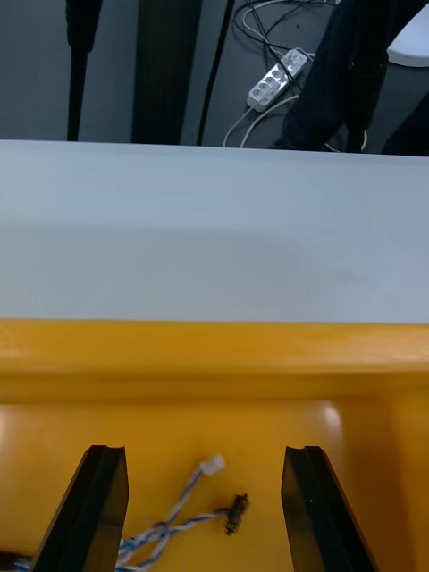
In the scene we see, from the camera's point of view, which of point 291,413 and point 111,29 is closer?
point 291,413

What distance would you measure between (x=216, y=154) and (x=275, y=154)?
1.44 inches

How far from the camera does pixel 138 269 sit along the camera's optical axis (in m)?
0.180

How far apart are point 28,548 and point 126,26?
5.225 feet

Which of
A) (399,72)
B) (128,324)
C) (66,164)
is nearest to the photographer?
(128,324)

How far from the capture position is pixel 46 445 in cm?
14.3

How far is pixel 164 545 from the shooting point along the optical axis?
133 millimetres

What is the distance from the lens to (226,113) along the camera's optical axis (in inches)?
47.47

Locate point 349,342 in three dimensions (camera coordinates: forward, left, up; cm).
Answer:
(10.4, -4.2, -1.7)

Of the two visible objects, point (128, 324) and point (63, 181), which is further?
point (63, 181)

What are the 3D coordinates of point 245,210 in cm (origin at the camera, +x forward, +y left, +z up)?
(19.8, -2.2, 4.2)

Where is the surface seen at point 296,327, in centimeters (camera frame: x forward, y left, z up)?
(10.4, -2.6, -1.2)

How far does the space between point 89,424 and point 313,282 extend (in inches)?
5.05

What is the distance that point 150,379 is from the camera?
0.106m

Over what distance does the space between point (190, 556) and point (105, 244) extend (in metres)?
0.142

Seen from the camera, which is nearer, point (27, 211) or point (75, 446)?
point (75, 446)

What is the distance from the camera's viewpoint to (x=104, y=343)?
97 millimetres

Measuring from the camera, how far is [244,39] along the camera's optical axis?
1.336 m

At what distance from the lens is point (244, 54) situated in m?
1.307

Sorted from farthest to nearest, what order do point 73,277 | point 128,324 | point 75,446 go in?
1. point 73,277
2. point 75,446
3. point 128,324

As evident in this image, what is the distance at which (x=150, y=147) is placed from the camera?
206 millimetres

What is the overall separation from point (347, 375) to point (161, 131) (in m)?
0.240

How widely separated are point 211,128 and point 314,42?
1.991 ft
